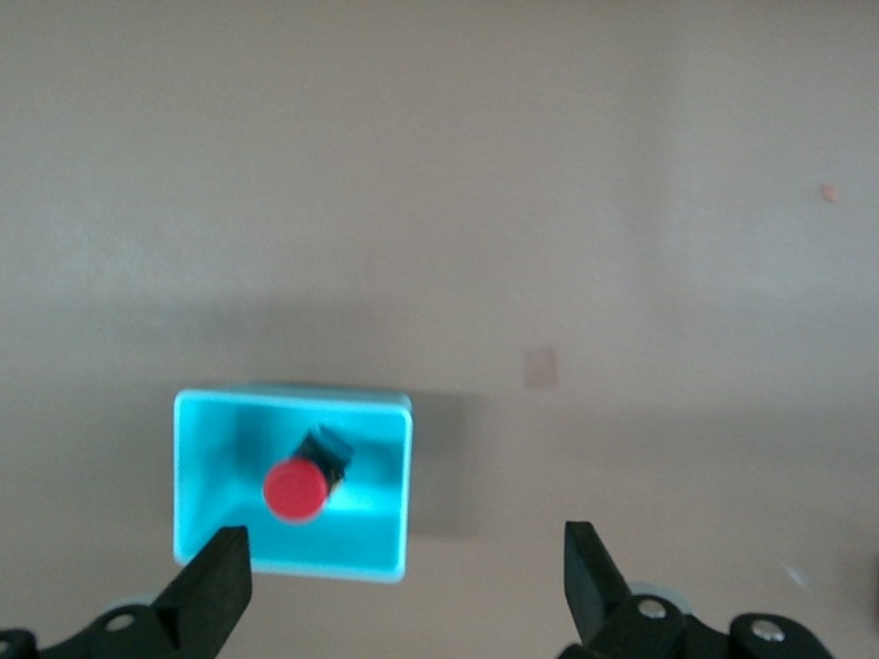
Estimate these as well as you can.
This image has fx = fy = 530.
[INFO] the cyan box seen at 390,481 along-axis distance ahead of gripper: 22.4 cm
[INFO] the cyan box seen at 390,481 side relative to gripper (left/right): left
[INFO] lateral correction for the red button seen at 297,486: left
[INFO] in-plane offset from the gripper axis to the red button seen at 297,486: left 7.6 cm / down 4.0 cm
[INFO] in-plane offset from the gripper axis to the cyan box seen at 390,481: left 2.9 cm / down 6.5 cm
